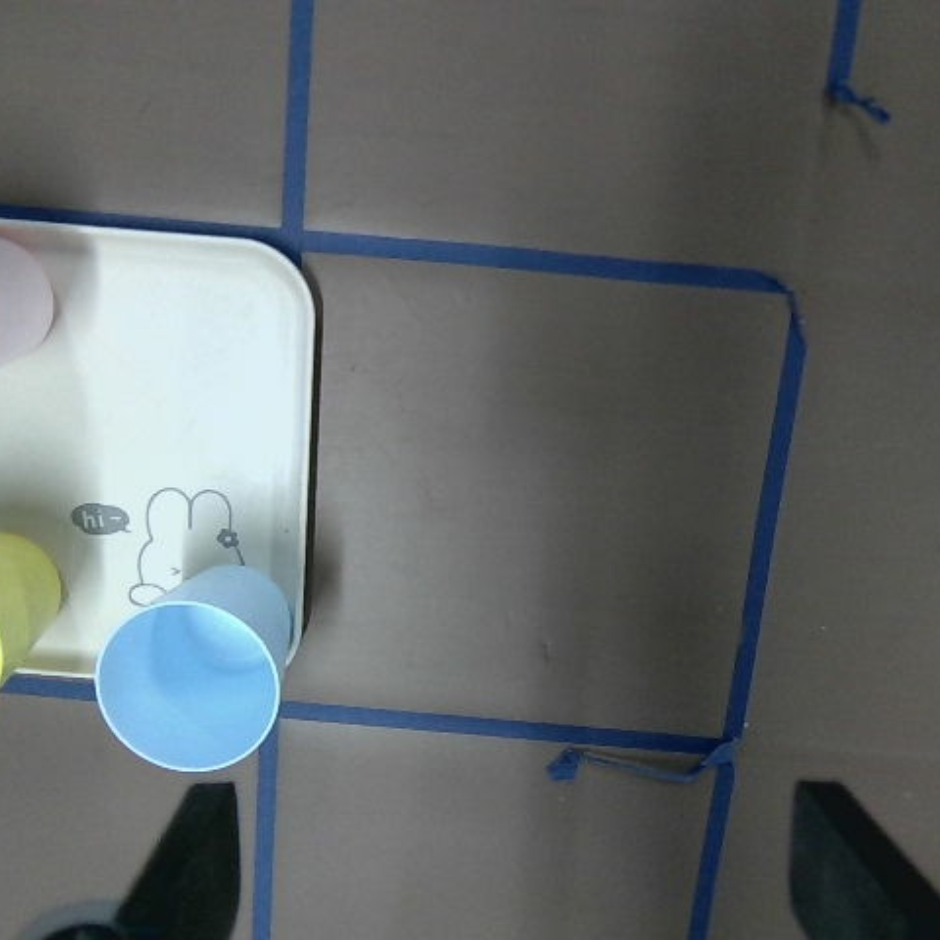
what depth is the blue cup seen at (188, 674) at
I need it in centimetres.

Estimated at 44.1 centimetres.

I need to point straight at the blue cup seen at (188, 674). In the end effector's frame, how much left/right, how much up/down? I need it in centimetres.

Shift 14.3 centimetres to the left and 7.2 centimetres down.

